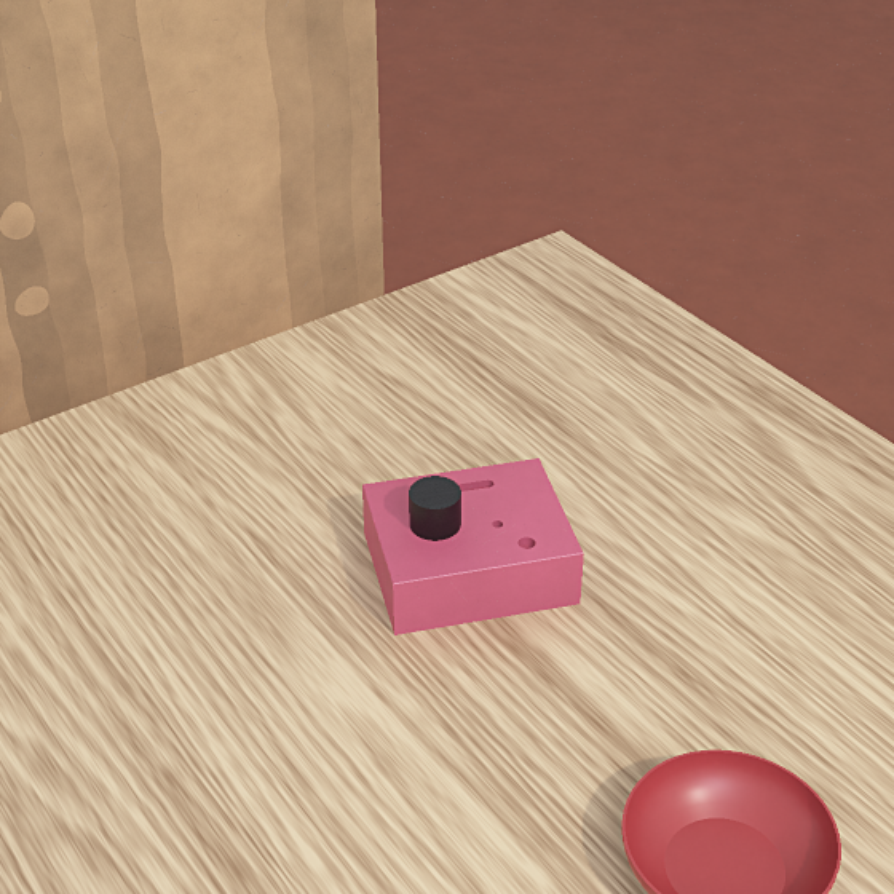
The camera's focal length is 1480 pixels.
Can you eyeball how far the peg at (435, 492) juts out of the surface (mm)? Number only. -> 21
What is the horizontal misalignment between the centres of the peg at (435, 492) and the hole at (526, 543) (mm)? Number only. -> 48
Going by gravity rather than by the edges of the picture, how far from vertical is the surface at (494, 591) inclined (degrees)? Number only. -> 0
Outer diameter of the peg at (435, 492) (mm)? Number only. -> 26
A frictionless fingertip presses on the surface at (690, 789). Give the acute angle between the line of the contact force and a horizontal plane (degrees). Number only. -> 48
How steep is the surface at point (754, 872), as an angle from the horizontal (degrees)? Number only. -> 0
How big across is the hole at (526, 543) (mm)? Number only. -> 9
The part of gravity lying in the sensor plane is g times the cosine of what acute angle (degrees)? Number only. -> 38
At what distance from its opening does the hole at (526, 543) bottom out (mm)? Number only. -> 5
